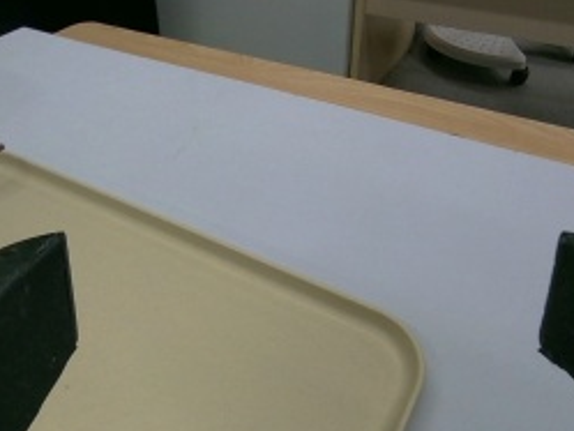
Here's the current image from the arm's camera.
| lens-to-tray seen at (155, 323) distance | 11 inches |
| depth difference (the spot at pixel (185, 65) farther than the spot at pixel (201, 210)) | 9 inches |
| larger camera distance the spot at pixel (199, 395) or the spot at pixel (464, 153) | the spot at pixel (464, 153) |
